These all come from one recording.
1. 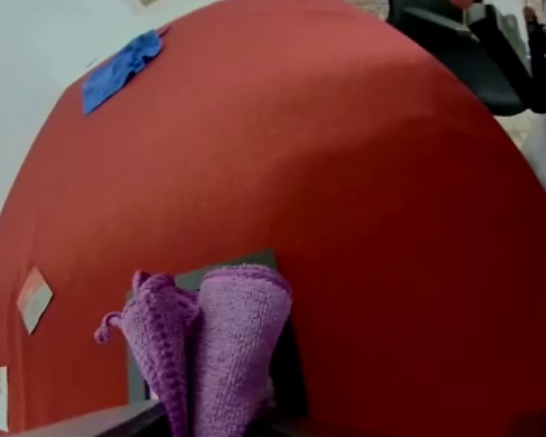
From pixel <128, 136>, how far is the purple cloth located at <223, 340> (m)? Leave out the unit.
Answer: 0.326
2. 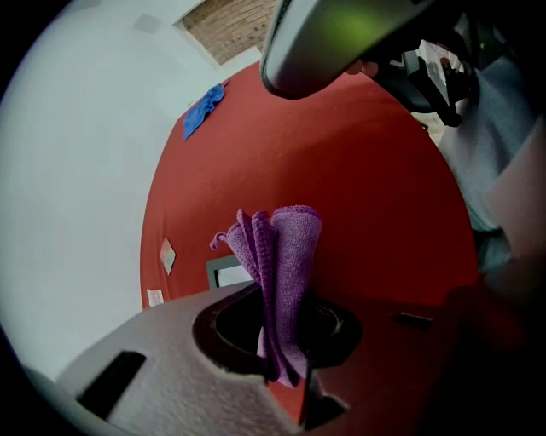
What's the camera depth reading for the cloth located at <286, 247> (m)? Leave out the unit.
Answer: 0.078
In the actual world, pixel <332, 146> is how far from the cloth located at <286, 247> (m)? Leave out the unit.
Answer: 0.146
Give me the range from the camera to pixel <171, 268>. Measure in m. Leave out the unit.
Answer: 0.232
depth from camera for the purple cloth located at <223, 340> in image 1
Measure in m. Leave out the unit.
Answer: 0.072
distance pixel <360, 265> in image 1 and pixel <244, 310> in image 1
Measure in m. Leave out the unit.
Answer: 0.093
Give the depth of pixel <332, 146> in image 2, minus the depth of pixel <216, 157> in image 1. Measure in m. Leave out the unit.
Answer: -0.077
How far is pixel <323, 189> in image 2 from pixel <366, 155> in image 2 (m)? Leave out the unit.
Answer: 0.070
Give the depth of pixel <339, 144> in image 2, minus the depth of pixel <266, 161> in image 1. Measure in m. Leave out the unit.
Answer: -0.066
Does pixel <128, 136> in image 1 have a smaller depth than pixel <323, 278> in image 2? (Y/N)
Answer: N
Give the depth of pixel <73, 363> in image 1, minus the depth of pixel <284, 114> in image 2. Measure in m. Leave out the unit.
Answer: -0.070
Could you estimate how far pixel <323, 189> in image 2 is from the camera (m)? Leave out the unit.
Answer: 0.139
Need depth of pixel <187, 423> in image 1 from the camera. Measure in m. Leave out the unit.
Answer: 0.057
